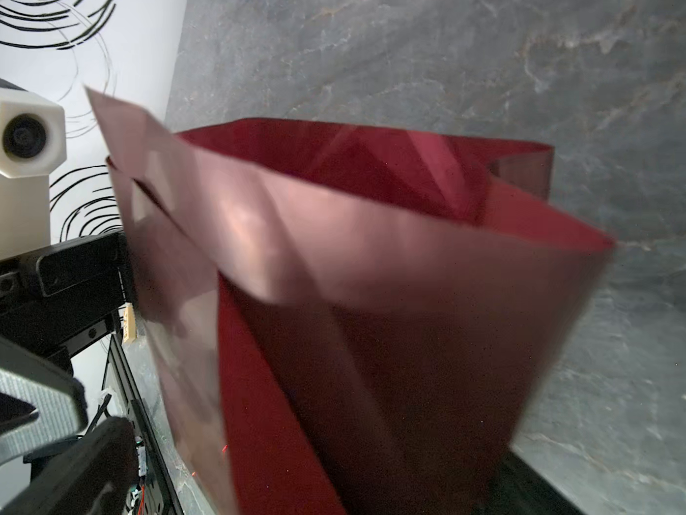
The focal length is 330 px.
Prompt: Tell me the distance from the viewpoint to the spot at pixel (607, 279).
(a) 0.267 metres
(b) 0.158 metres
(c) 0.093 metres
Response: b

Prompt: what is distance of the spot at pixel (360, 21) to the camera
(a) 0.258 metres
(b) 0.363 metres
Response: a

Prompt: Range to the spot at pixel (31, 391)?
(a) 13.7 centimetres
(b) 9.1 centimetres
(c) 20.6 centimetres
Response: b

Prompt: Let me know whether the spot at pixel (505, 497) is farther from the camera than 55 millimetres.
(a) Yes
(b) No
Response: a

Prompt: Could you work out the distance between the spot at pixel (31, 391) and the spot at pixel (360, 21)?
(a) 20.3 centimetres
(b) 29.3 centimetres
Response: b

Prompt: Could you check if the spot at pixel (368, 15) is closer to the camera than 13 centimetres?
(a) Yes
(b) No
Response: b

